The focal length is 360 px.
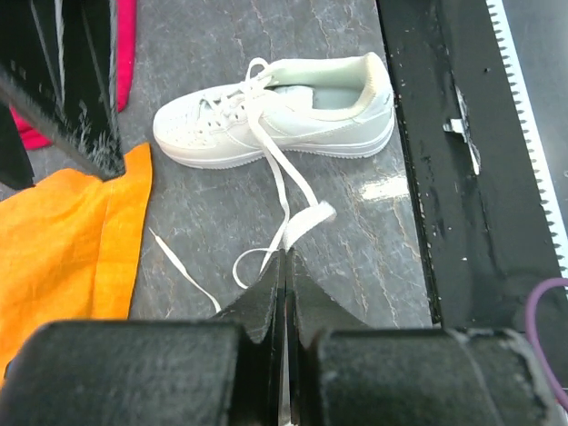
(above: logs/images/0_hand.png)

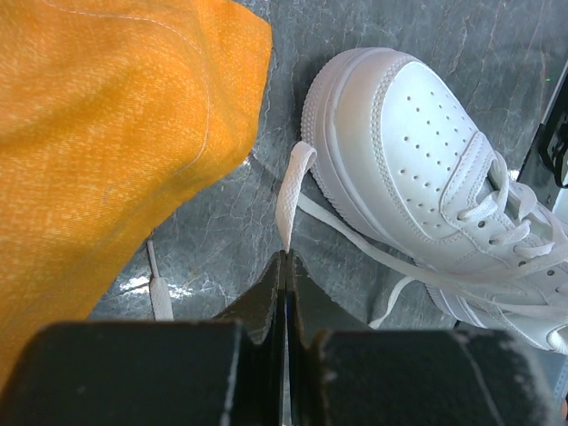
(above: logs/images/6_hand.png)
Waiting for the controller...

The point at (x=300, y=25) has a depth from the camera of 184 mm.
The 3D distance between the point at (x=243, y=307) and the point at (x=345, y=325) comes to 26 mm.
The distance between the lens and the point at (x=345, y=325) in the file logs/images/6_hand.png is 79 mm.
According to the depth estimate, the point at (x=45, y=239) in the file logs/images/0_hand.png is 390 mm from the camera.
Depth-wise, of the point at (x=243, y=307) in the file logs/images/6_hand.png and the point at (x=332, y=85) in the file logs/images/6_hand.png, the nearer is the point at (x=243, y=307) in the file logs/images/6_hand.png.
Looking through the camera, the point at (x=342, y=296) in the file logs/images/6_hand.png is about 246 mm away.
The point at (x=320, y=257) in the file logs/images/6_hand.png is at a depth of 225 mm.
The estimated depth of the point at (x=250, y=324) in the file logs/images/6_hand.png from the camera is 78 mm.
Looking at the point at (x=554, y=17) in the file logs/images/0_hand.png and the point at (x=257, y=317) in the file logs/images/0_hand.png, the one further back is the point at (x=554, y=17) in the file logs/images/0_hand.png.
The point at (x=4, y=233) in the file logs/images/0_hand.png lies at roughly 380 mm from the camera.
